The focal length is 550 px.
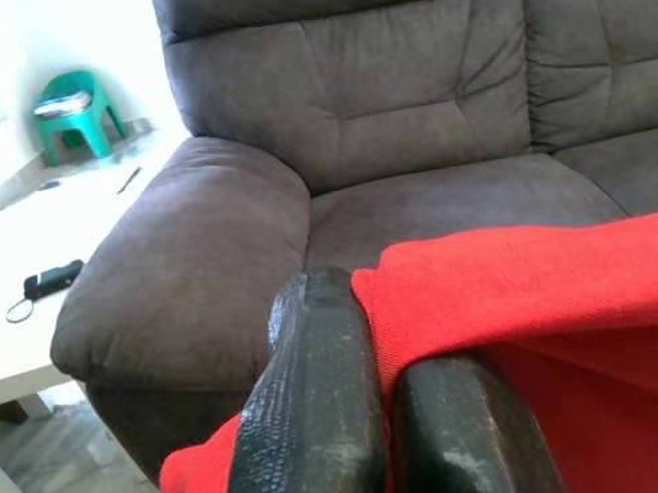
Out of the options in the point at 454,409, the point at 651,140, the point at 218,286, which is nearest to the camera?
the point at 454,409

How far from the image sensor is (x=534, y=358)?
0.243 ft

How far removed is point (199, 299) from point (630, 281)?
1.714 feet

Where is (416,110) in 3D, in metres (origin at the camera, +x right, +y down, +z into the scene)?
(0.149, -0.233, 0.928)

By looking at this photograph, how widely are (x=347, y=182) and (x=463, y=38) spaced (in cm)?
31.2

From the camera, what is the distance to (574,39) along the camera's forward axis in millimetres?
915

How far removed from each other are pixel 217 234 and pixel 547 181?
49.6 centimetres

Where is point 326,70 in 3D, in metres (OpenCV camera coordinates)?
(-0.003, -0.297, 0.918)

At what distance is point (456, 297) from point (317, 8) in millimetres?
930

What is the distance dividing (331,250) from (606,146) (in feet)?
1.668

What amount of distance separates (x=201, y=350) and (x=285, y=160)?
0.475 metres

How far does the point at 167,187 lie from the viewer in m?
0.786

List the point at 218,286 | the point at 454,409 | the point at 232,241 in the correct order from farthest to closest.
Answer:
the point at 232,241, the point at 218,286, the point at 454,409

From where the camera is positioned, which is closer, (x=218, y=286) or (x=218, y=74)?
(x=218, y=286)

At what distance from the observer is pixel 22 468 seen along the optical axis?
107.4 centimetres

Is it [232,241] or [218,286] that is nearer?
[218,286]

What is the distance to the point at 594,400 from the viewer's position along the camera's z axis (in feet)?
0.262

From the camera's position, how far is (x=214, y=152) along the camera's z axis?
2.923ft

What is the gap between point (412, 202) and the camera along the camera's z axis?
0.827m

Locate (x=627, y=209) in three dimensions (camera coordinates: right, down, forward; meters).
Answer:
(0.411, -0.052, 0.744)

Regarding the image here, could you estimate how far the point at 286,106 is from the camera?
923 millimetres

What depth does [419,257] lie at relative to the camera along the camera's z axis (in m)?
0.080
